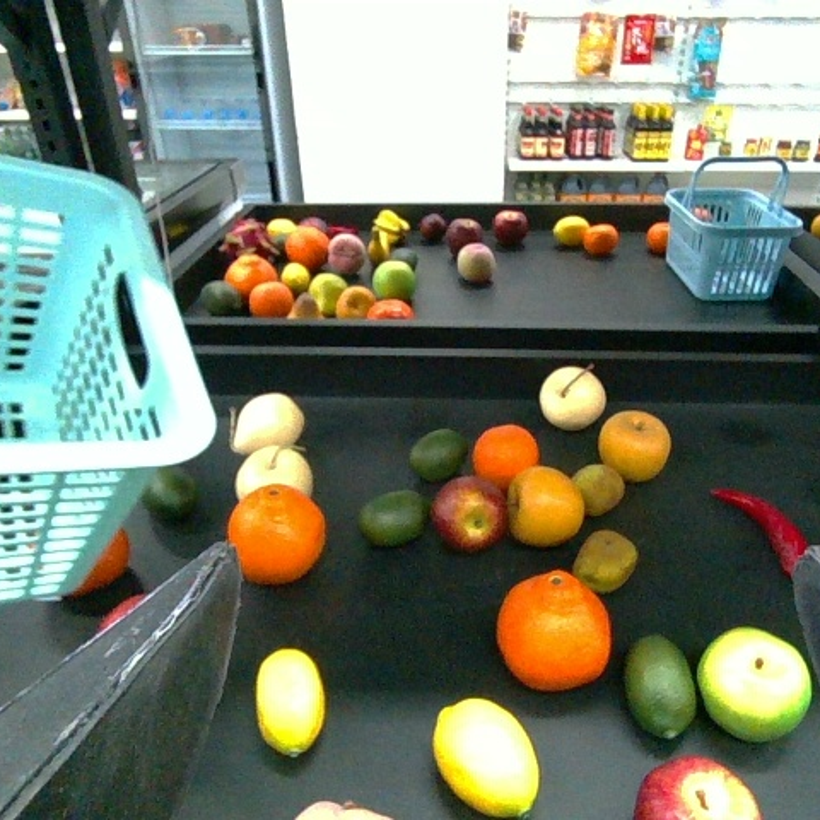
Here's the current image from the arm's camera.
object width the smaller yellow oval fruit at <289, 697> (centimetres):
6
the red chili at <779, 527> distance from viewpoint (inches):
28
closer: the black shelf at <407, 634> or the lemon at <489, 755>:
lemon
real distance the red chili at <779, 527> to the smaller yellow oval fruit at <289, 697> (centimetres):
51
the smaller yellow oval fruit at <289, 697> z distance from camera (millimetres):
531
